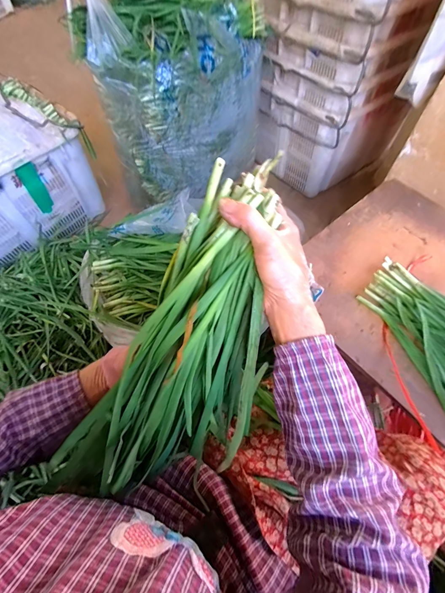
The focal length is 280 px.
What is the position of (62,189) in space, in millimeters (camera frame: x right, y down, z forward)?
(-544, -364, 943)

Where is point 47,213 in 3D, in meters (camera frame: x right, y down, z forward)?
(-0.600, -0.284, 0.954)

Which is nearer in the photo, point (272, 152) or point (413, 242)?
point (413, 242)

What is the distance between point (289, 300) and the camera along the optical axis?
24.7 centimetres

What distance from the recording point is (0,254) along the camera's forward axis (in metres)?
0.907

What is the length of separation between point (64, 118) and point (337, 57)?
2.706 feet

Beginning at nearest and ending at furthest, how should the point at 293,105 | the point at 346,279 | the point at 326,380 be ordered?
the point at 326,380 → the point at 346,279 → the point at 293,105

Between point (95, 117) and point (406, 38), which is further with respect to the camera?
point (95, 117)

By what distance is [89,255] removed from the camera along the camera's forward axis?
66.7 centimetres

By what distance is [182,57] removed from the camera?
2.311 feet

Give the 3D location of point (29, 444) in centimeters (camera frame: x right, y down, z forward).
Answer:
(-22.9, 17.5, 32.9)

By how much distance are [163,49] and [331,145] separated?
1.894 feet

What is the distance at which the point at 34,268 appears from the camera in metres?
0.814

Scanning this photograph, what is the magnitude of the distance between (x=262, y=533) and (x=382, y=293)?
419 millimetres

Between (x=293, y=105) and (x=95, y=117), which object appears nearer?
(x=293, y=105)

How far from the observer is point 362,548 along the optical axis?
212mm

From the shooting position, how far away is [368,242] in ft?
1.915

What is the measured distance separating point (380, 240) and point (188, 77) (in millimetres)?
641

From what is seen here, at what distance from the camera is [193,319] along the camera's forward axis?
24.3cm

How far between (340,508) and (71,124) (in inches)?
42.65

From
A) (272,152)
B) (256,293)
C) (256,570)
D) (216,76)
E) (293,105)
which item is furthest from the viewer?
(272,152)

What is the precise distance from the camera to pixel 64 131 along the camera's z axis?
32.94 inches

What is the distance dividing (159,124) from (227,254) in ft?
2.393
